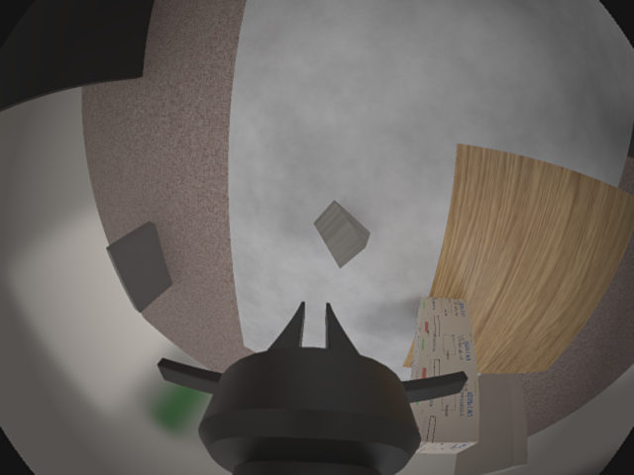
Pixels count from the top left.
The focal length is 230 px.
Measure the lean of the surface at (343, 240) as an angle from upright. ~59°
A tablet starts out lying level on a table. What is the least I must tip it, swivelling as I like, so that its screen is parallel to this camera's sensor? ~36°
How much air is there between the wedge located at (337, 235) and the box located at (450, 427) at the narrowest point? ~11 cm
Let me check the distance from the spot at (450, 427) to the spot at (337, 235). ~23 cm
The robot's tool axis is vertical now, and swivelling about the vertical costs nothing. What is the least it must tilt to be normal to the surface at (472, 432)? ~90°
